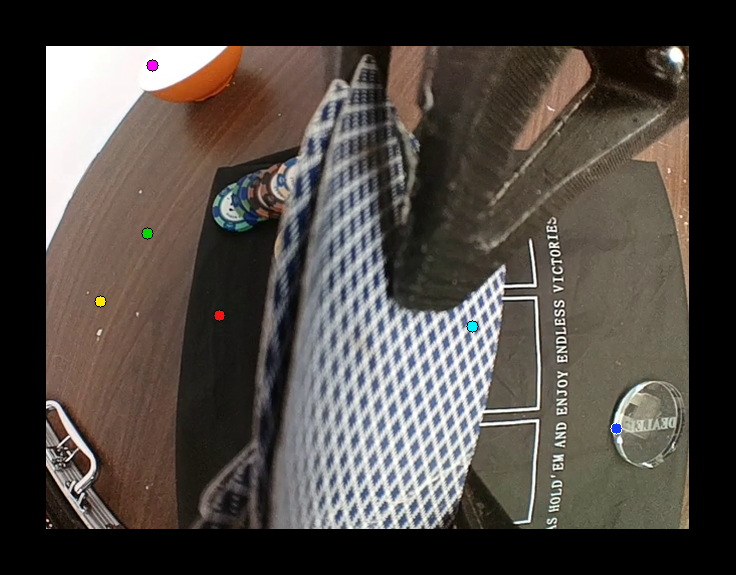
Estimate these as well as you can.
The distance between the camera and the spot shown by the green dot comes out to 24.9 cm.
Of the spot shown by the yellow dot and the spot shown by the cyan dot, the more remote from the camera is the spot shown by the yellow dot.
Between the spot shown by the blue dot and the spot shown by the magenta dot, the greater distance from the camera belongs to the spot shown by the magenta dot.
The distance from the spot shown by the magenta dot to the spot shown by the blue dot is 51.6 cm.
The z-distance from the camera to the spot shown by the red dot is 21.7 cm.
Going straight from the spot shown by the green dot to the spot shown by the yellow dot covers 8.0 cm.
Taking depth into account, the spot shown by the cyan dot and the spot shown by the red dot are 19.9 cm apart.
